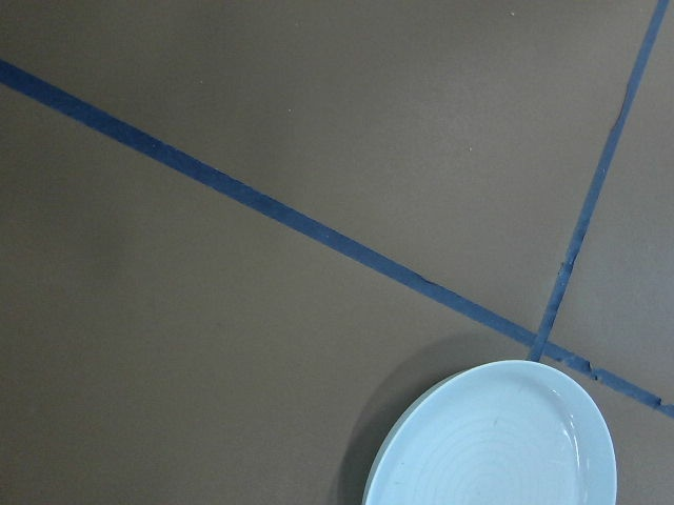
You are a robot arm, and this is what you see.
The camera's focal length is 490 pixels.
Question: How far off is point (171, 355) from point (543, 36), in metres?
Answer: 0.302 m

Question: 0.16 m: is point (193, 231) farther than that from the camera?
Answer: yes

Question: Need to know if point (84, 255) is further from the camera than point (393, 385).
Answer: no

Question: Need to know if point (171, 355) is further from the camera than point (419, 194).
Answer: no

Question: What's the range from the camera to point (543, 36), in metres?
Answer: 0.320 m

